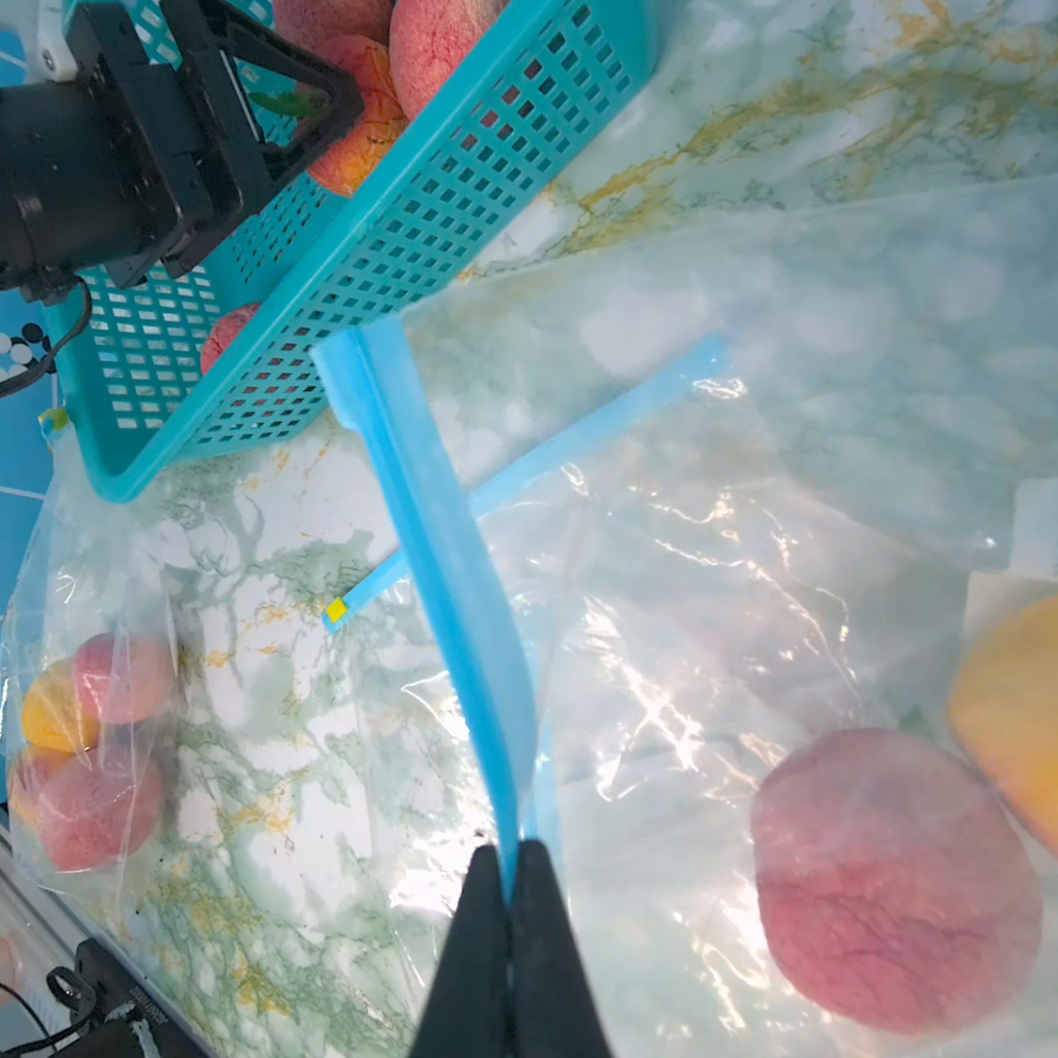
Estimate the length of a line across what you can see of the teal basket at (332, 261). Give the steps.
True size: about 30.9 cm
Opposite edges: (77, 429), (653, 41)
Size in the image = sqrt((653 - 77)^2 + (429 - 41)^2) = 694 px
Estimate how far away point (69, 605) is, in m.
0.530
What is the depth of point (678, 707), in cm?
25.8
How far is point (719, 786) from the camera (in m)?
0.249
